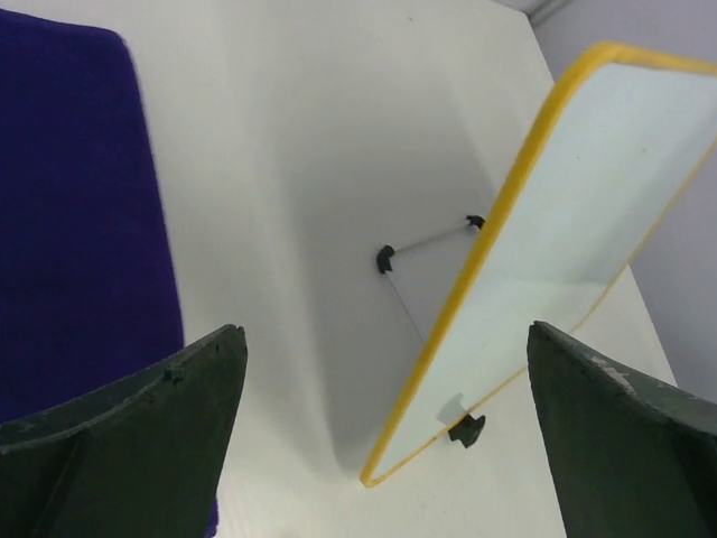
the board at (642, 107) distance (gripper tips) (mm)	162
